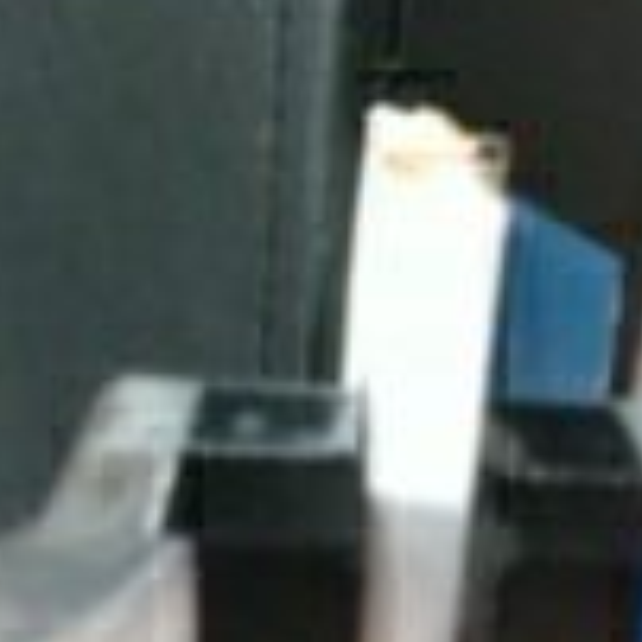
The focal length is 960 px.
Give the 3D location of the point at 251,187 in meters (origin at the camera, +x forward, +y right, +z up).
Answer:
(0.078, -0.006, 0.011)

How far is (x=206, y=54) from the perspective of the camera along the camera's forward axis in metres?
0.08

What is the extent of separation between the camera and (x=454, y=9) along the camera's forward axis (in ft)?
0.25

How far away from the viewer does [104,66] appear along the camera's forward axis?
0.09 meters

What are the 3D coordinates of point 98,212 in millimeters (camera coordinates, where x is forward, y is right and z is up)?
(96, -22, 11)

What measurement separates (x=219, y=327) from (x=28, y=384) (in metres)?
0.04

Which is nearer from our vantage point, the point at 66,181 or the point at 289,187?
the point at 289,187

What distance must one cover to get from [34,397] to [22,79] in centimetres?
3.8

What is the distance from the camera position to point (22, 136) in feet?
0.34

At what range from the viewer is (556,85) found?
0.09 metres

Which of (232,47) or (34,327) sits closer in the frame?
(232,47)

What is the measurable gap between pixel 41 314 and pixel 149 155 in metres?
0.03

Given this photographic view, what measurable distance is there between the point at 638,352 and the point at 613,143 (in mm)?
23

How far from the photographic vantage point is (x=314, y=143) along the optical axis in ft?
0.24

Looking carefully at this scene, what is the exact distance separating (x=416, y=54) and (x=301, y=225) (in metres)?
0.02

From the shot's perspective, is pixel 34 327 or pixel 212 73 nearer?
pixel 212 73

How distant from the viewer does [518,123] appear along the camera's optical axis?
8.3 cm

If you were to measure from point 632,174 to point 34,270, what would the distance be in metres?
0.07

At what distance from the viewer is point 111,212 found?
94 mm

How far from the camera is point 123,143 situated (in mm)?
90

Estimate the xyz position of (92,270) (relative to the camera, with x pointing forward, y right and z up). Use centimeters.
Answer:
(10.0, -2.3, 0.5)
